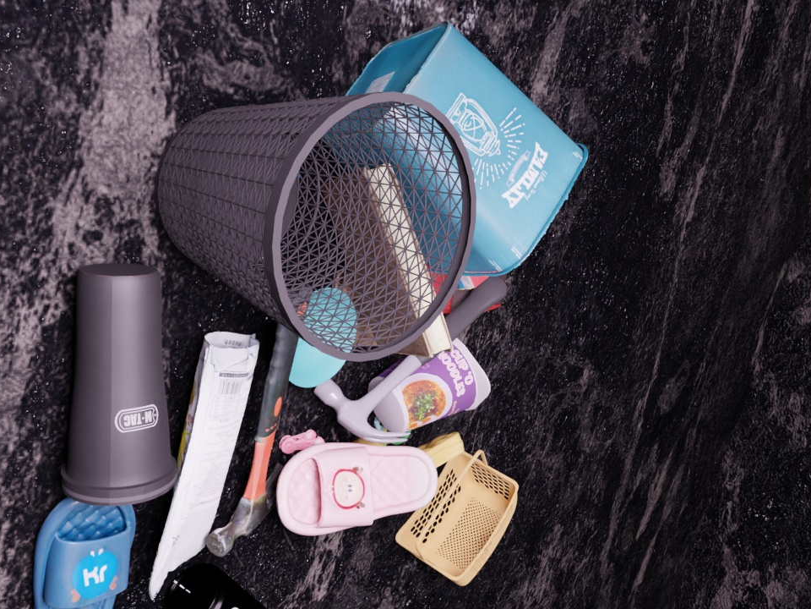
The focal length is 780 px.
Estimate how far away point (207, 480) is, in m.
0.81
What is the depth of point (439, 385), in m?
1.01
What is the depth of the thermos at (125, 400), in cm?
72.4
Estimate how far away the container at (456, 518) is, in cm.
122.7
